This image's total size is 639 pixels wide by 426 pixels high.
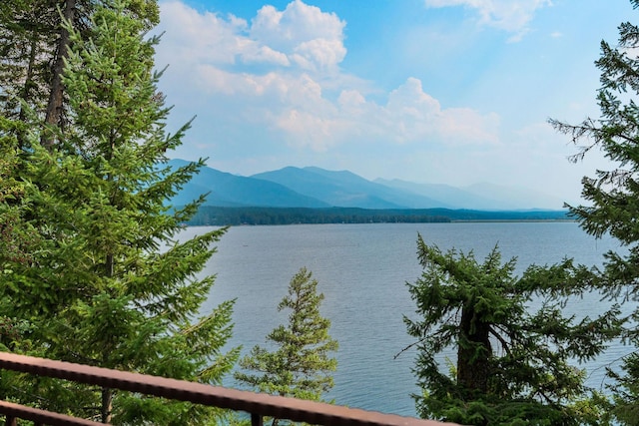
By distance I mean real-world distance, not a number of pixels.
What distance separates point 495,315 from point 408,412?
1711 cm

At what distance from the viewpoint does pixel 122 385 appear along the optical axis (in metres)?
1.76

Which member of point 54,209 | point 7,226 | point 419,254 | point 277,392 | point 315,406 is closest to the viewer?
point 315,406

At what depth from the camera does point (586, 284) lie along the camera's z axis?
8867 millimetres

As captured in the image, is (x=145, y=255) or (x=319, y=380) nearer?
(x=145, y=255)

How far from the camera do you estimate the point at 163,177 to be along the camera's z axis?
8242 millimetres

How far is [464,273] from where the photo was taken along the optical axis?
969cm

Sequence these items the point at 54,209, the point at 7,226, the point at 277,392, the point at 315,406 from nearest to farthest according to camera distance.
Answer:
the point at 315,406 → the point at 54,209 → the point at 7,226 → the point at 277,392

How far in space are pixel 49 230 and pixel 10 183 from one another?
215 centimetres

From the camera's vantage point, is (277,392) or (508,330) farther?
(277,392)

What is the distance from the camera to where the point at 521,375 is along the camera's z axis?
29.1 ft

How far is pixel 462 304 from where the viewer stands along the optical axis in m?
9.35

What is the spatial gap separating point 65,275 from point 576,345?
8.71 meters

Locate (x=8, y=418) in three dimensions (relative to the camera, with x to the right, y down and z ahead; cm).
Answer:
(-140, 92, 218)

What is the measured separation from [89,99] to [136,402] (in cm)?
471

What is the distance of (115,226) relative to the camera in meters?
7.00

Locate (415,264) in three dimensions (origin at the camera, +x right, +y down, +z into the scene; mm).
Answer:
(15332, 8262, 77188)

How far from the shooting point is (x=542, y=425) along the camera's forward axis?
7785mm

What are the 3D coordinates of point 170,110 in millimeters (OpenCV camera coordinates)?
(-2546, -1754, 8273)

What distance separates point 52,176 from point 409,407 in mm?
22040

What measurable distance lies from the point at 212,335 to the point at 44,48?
9.65 metres

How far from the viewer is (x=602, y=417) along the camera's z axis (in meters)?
8.19

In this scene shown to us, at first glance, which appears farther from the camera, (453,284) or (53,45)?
(53,45)
